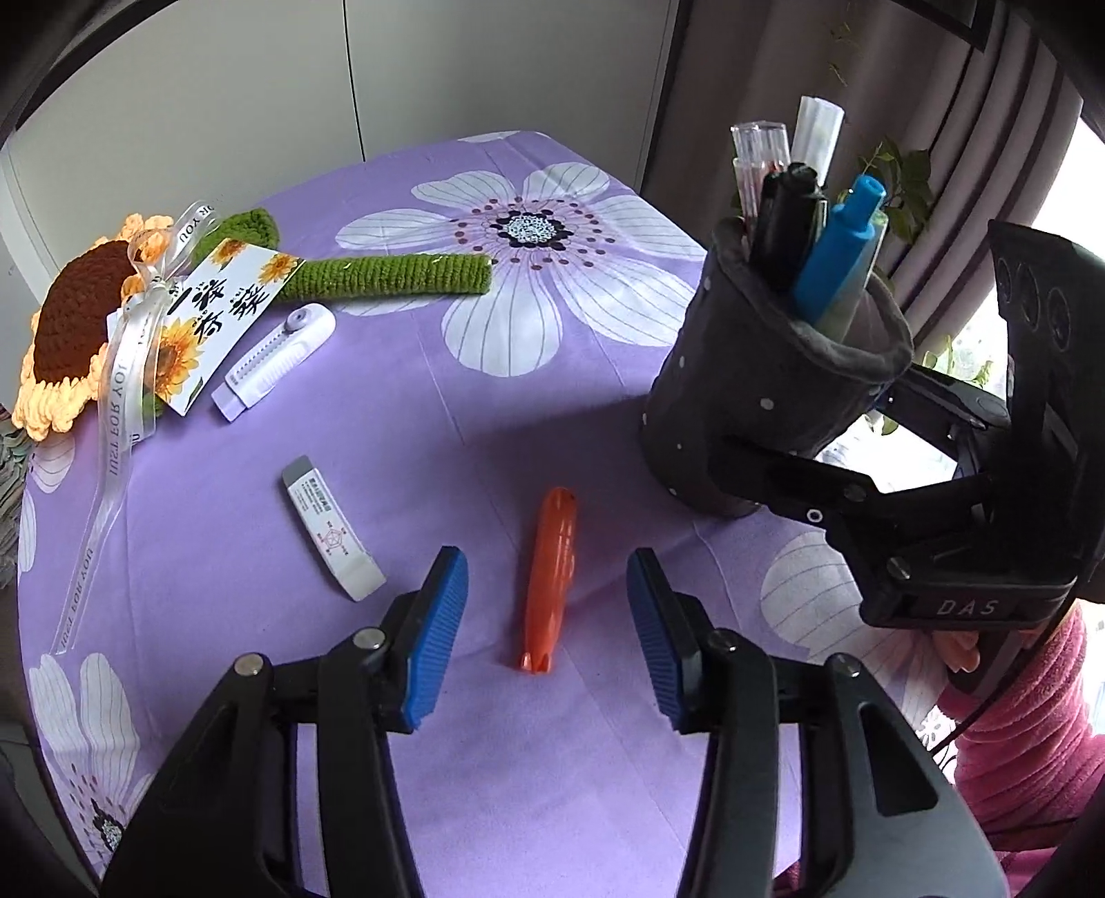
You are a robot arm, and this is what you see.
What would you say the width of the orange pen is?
approx. 0.6 inches

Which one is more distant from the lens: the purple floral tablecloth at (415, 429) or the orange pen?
the purple floral tablecloth

